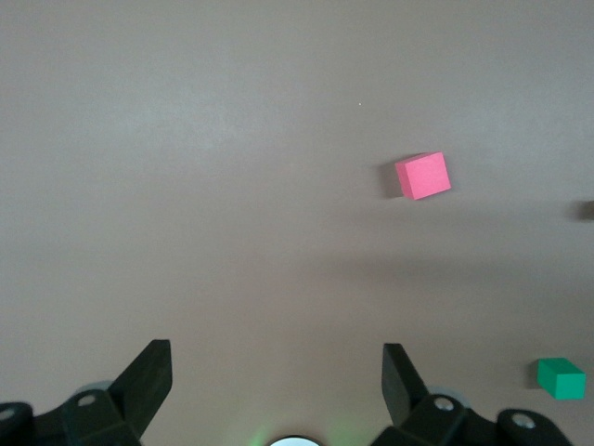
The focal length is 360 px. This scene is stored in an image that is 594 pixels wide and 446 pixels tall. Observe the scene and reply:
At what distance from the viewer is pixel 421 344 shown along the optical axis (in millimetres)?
666

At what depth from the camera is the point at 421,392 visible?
11.4 centimetres

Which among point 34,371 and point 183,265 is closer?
point 183,265

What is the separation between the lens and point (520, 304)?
0.649 meters

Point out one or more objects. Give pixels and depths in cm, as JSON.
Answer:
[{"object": "green cube", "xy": [561, 377], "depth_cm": 62.3}, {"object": "red cube", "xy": [423, 175], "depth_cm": 55.0}]

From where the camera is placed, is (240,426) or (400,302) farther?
(240,426)

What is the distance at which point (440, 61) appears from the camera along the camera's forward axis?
1.891 feet

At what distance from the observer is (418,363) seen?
26.50 inches

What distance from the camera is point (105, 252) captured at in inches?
25.33

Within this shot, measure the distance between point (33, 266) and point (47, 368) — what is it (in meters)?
0.204

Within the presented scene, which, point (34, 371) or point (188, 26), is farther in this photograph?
point (34, 371)

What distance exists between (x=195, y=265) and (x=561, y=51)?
27.72 inches

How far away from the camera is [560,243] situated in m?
0.628

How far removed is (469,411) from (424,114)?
0.563 m

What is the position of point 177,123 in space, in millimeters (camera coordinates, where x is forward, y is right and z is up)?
(600, -205, 174)

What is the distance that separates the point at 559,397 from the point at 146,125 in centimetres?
85.9

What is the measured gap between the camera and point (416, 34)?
57.0 cm

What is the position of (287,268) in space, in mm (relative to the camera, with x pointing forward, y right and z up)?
(644, -23, -75)
